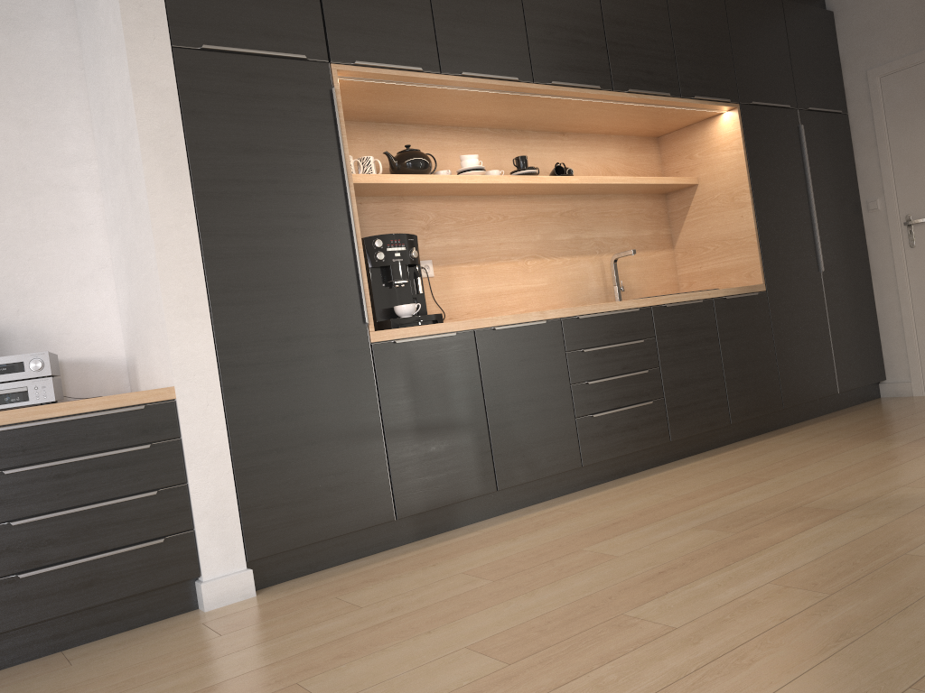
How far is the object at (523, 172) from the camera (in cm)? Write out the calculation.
Edge pixels: (510, 171), (539, 171)
True size: about 15.3 cm
Apparent size = 539 - 510 = 29 px
Focal length: about 800 px
Depth = focal length * true size / apparent size = 800 * 15.3 / 29 = 422.1 cm
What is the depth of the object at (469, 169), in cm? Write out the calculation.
Edge pixels: (456, 171), (485, 169)
True size: about 14.5 cm
Apparent size = sqrt((485 - 456)^2 + (171 - 169)^2) = 29 px
Depth = focal length * true size / apparent size = 800 * 14.5 / 29 = 400.0 cm
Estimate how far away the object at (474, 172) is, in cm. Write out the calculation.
Edge pixels: (456, 171), (487, 171)
True size: about 15.3 cm
Apparent size = 487 - 456 = 31 px
Depth = focal length * true size / apparent size = 800 * 15.3 / 31 = 394.8 cm
